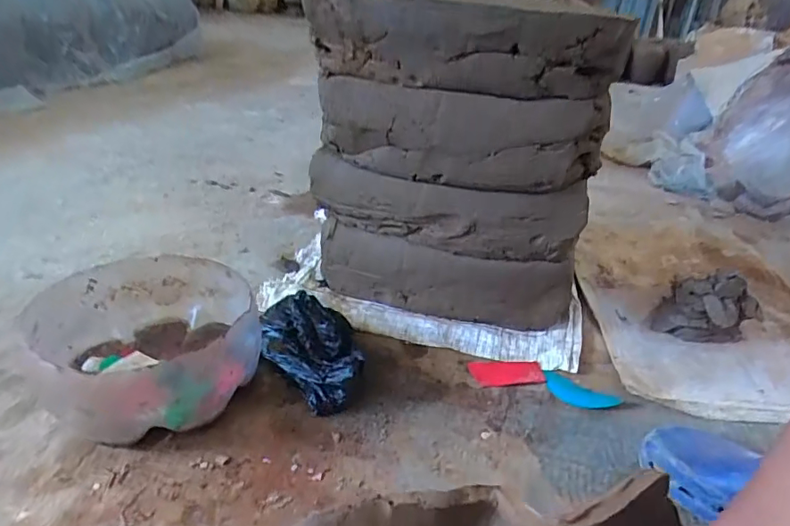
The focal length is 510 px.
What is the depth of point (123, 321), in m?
0.578
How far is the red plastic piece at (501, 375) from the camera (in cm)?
76.4
